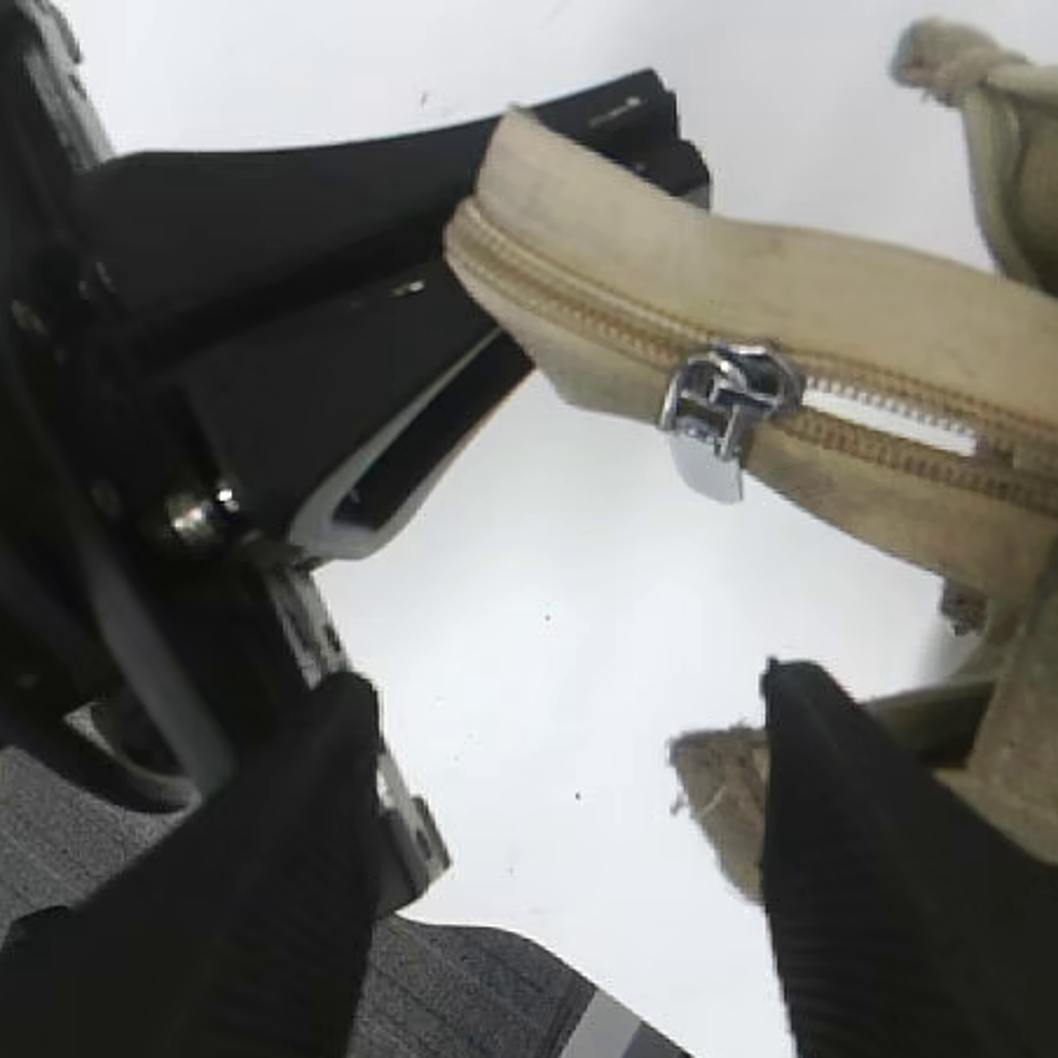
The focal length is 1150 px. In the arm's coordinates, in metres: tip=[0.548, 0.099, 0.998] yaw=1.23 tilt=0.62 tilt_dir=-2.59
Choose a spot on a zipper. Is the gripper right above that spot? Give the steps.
Zipper: at (857, 424)
Spot straight below the gripper: (962, 567)
Error right in the image ≈ 0.025 m (as if seen from straight overhead; perspective puts the point's pixel left of the landing spot)
Error up in the image ≈ 0.035 m
Image right, in the arm's axes = (cos(yaw), sin(yaw)) = (cos(1.23), sin(1.23)) = (0.334, 0.942)
Image up, in the arm's axes = (-sin(yaw), cos(yaw)) = (-0.942, 0.334)
Move = error right × image right + error up × image up = 0.025 × (0.334, 0.942) + 0.035 × (-0.942, 0.334) = (-0.025, 0.035) m
Target = tip + move = (0.548, 0.099) + (-0.025, 0.035) = (0.523, 0.134) m
Length of the move = √((-0.025)² + 0.035²) = 0.043 m
Lined up (within 0.02 m)? 0.043 ≥ 0.02, so no
